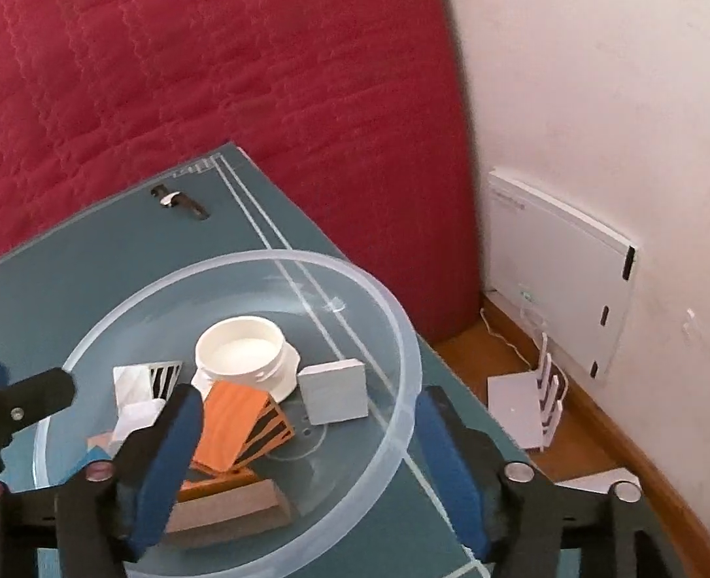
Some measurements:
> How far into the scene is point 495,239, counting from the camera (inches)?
37.5in
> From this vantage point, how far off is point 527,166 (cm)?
75.1cm
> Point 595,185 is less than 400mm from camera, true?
No
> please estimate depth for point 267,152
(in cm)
68.7cm
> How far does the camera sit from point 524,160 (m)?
0.746m
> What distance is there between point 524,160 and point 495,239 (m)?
0.249m
